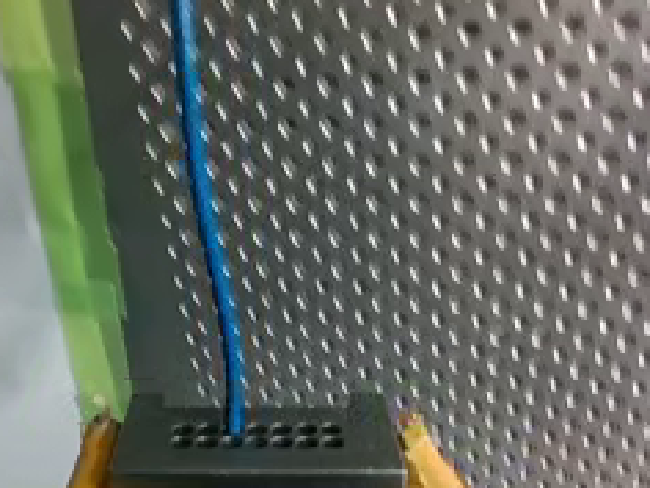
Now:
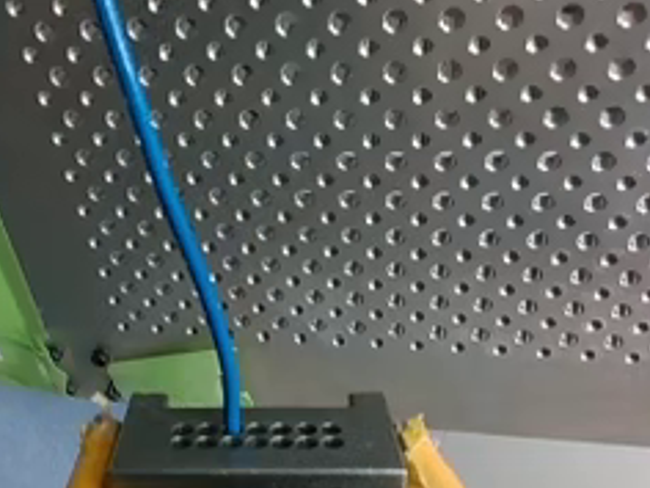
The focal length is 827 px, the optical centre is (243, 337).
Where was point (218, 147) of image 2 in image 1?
[318, 375]
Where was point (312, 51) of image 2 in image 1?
[394, 316]
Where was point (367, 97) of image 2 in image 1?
[434, 347]
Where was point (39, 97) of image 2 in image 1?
[185, 335]
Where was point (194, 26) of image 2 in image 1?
[308, 297]
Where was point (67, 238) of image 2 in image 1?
hidden
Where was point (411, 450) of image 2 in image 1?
on the gripper
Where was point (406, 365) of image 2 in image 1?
out of view
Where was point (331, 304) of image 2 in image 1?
out of view
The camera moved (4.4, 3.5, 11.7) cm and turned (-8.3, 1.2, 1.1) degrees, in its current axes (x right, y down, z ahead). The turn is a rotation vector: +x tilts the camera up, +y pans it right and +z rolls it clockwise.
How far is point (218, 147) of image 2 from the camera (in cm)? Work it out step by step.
Match in image 1: (318, 375)
Lens distortion: small
Corrected for the turn = (318, 375) rotated by (8.3, -1.2, -1.1) degrees = (300, 254)
Shift in y = 254 - 147 = 107 px
Pixels from centre = 254 - 337 = -83 px
Depth = (focal length * move down - pixels from centre * move ahead) / shift = (827 * 3.5 - (-83) * 11.7) / 107 = (2894.5 - (-971.1)) / 107 = 3865.6 / 107 = 36.1 cm
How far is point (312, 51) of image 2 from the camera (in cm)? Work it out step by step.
Match in image 1: (394, 316)
Lens distortion: small
Corrected for the turn = (394, 316) rotated by (8.3, -1.2, -1.1) degrees = (377, 192)
Shift in y = 192 - 51 = 141 px
Pixels from centre = 192 - 337 = -145 px
Depth = (focal length * move down - pixels from centre * move ahead) / shift = (827 * 3.5 - (-145) * 11.7) / 141 = (2894.5 - (-1696.5)) / 141 = 4591 / 141 = 32.6 cm
